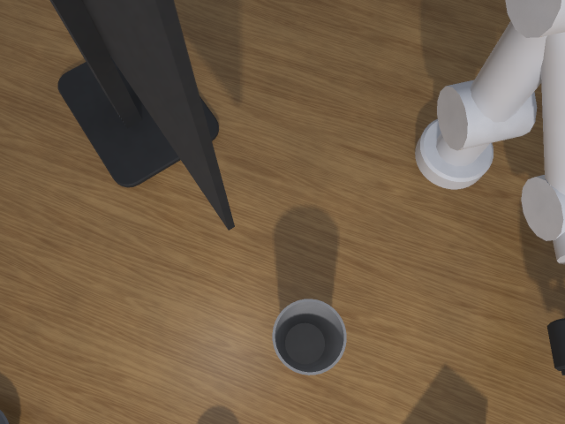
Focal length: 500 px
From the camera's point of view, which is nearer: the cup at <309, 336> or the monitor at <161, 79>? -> the monitor
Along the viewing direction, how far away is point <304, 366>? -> 23.7 in
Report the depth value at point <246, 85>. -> 30.2 in
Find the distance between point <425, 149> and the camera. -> 27.3 in
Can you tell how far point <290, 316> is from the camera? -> 23.4 in
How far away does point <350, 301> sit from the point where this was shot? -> 26.0 in
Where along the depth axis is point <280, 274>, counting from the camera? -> 26.4 in
